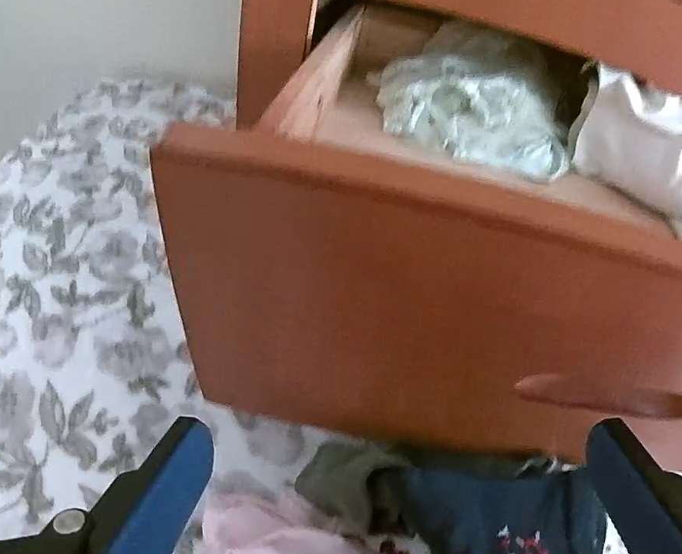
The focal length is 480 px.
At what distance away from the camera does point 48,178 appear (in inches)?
20.29

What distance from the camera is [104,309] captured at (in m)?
0.40

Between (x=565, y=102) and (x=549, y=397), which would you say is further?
(x=565, y=102)

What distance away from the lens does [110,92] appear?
2.210 ft

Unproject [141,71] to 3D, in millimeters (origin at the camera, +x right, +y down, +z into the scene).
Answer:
(-354, -354, 713)

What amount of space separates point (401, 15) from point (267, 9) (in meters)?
0.14

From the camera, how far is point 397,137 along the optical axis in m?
0.32

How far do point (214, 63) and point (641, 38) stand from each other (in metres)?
0.64

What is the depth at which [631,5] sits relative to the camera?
0.22m

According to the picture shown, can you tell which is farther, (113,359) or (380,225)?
(113,359)

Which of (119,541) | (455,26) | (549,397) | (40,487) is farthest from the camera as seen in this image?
(455,26)

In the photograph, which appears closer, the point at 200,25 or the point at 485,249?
the point at 485,249

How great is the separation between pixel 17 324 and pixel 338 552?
0.36 metres

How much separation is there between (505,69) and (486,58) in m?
0.02

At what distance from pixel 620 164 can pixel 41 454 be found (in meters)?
0.50

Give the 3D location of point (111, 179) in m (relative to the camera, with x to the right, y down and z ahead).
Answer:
(-0.283, -0.118, 0.522)

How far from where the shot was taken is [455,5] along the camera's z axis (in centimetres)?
24.9

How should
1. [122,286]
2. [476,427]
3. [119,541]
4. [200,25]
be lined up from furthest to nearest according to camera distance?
[200,25] > [122,286] > [476,427] > [119,541]

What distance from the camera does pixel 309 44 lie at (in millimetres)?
286

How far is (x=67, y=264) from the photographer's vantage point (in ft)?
1.40

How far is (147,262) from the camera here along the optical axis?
0.44 meters

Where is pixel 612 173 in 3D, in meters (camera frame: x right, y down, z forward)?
(0.206, -0.082, 0.314)

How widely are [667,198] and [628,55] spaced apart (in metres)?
0.11
